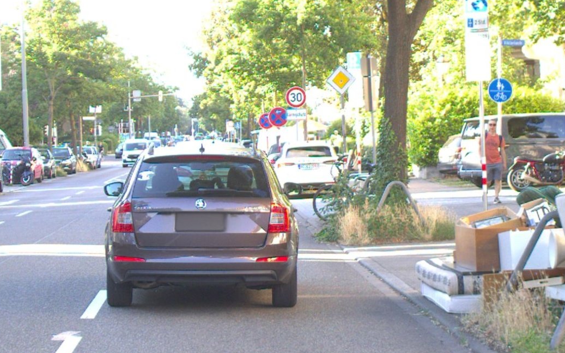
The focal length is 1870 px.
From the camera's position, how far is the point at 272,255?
51.7ft

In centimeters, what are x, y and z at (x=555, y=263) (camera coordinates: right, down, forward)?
(223, 70, 1535)

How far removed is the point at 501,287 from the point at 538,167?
30.9 m

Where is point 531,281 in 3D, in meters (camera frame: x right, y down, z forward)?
(2.00, 0.84, 15.06)

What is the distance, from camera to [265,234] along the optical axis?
15.7 m

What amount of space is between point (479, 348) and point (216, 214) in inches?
113

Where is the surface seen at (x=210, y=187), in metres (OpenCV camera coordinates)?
(-0.61, 0.09, 15.77)

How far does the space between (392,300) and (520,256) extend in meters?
2.39

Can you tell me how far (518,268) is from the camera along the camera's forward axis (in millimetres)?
15888

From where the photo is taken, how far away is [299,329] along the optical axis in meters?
15.2

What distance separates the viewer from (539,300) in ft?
45.3

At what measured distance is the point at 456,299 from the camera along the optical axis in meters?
16.4

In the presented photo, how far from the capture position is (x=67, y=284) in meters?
19.7

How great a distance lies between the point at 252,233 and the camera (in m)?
15.7

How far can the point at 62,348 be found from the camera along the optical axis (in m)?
13.6
